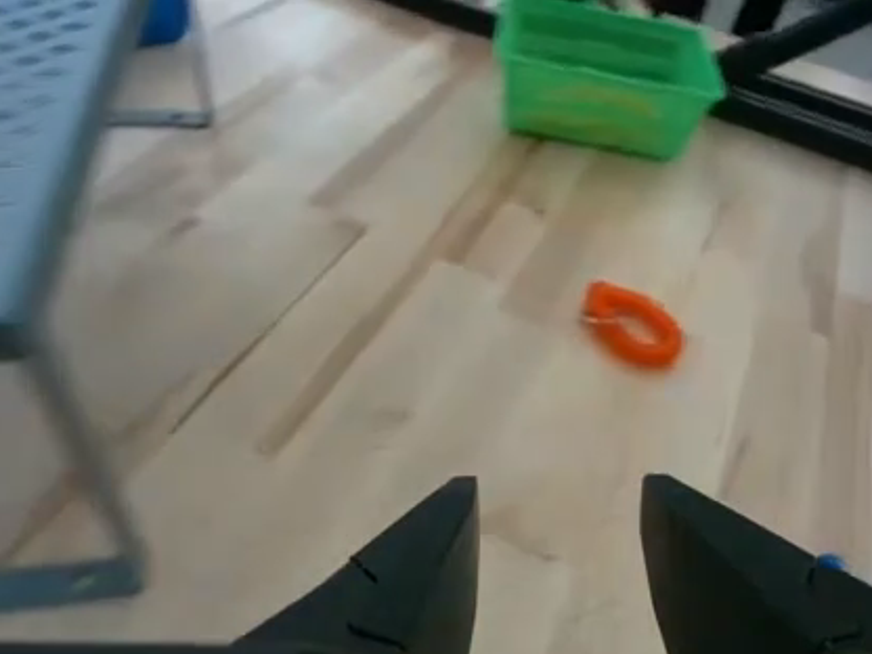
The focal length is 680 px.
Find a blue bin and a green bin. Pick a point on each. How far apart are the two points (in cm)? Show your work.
Blue bin: pixel (164, 28), depth ≈ 47.8 cm
Green bin: pixel (615, 84), depth ≈ 43.6 cm
Gap across the image ≈ 31.9 cm
Depth gap = 47.8 - 43.6 = 4.2 cm
Straight-line distance = √(gap across the image² + depth gap²) = √(31.9² + 4.2²) = 32.2 cm
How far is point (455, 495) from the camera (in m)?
0.096
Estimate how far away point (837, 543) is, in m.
0.301
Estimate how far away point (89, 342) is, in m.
0.299
